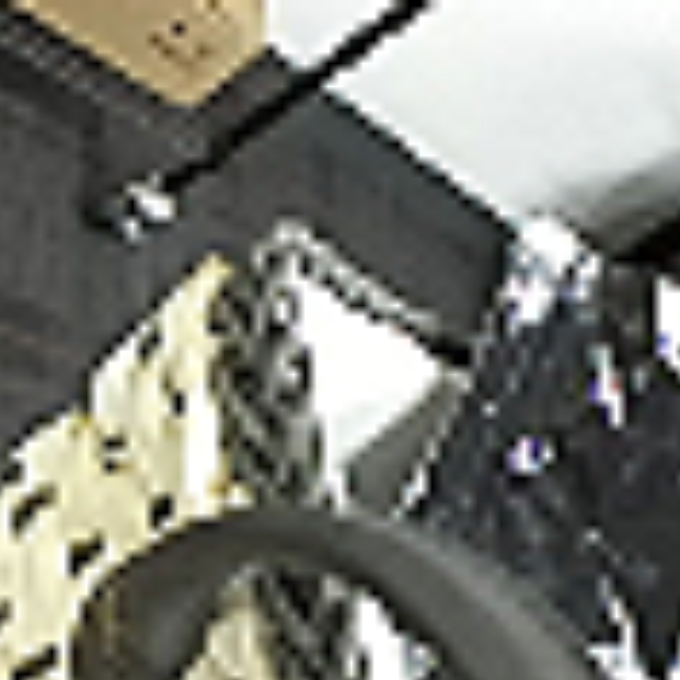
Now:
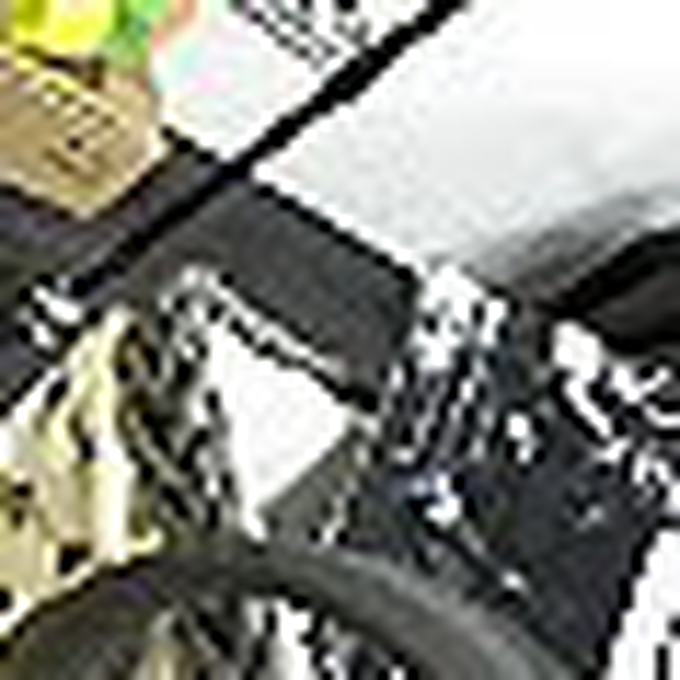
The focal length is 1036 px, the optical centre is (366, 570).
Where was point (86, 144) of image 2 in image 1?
[190, 29]
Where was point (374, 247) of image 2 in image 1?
[452, 180]
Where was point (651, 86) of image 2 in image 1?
out of view
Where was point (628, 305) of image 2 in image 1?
out of view
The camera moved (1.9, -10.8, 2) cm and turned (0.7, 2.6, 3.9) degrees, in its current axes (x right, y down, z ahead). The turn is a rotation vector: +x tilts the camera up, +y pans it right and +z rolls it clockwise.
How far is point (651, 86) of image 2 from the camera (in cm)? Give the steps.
Same point in image 1: out of view, so can't triangulate
Depth by eye ~ 166.0 cm
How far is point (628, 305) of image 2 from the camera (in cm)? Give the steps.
Same point in image 1: out of view, so can't triangulate
Depth by eye ~ 180.6 cm
